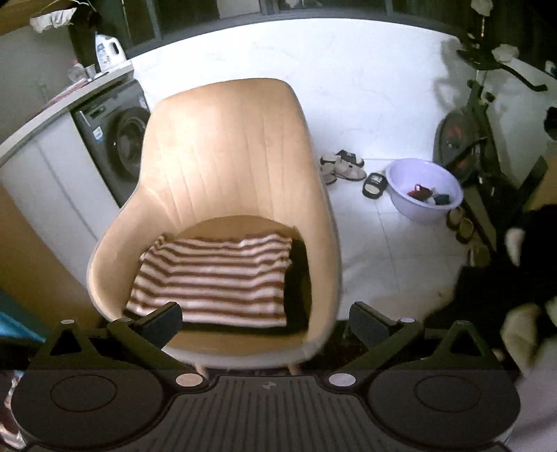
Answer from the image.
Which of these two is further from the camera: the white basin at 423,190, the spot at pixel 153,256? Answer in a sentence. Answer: Comparing how far the white basin at 423,190 and the spot at pixel 153,256 are from the camera, the farther is the white basin at 423,190.
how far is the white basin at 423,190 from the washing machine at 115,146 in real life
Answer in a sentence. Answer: The washing machine at 115,146 and the white basin at 423,190 sit about 177.7cm from each other.
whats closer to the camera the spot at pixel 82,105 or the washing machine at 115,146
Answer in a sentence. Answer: The nearer to the camera, of the spot at pixel 82,105 and the washing machine at 115,146, is the spot at pixel 82,105.
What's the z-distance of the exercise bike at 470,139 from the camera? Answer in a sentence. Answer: In this image, the depth of the exercise bike at 470,139 is roughly 97.6cm.
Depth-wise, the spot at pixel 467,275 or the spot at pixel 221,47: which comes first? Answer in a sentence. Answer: Comparing the spot at pixel 467,275 and the spot at pixel 221,47, the smaller distance from the camera belongs to the spot at pixel 467,275.
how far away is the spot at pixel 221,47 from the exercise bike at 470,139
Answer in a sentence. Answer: A straight line from the exercise bike at 470,139 to the spot at pixel 221,47 would be 149.0cm long.
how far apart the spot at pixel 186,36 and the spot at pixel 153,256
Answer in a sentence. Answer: As the crow flies, the spot at pixel 186,36 to the spot at pixel 153,256 is 144.4cm.
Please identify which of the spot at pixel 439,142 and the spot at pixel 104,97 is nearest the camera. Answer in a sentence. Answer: Of the spot at pixel 104,97 and the spot at pixel 439,142, the one nearer the lens is the spot at pixel 104,97.
